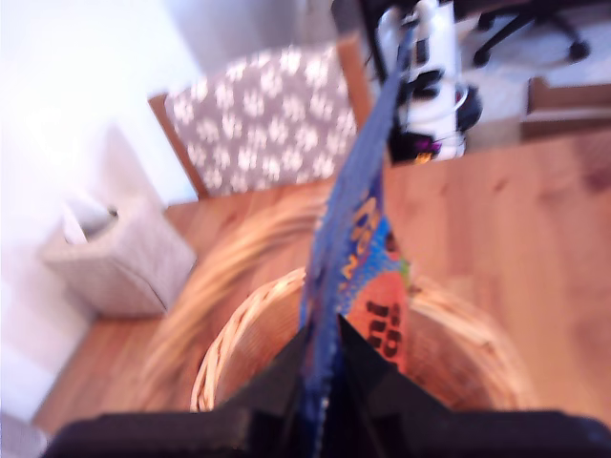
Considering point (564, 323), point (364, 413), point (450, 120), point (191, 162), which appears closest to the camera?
point (364, 413)

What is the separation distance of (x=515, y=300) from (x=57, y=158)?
57.2 cm

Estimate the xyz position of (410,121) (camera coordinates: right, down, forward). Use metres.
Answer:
(0.311, -0.354, 1.360)

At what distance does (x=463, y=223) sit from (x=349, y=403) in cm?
42.8

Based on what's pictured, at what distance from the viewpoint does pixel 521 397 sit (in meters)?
0.227

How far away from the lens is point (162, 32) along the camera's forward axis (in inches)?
31.11

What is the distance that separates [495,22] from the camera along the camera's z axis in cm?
282.2

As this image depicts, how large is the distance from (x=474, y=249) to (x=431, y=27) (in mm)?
1687

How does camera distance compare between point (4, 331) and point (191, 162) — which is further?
point (191, 162)

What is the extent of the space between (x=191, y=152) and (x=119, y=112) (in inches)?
4.97

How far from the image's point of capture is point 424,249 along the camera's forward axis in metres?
0.480

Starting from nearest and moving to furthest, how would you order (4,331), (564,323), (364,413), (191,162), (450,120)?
(364,413)
(564,323)
(4,331)
(191,162)
(450,120)

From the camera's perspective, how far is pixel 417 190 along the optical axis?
0.555m

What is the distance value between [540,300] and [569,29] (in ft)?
8.990

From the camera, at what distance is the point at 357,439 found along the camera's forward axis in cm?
8.9

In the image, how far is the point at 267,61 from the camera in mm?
584

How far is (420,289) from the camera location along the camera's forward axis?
0.294 metres

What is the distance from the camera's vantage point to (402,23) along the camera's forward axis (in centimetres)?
191.4

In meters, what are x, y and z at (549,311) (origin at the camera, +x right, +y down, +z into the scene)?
(0.207, 0.068, 0.380)

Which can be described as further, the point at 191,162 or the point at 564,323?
the point at 191,162

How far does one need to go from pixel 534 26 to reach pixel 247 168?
106.31 inches

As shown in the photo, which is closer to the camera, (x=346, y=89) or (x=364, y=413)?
(x=364, y=413)

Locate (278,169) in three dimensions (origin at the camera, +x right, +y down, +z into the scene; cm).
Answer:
(-5.2, -9.9, 65.9)
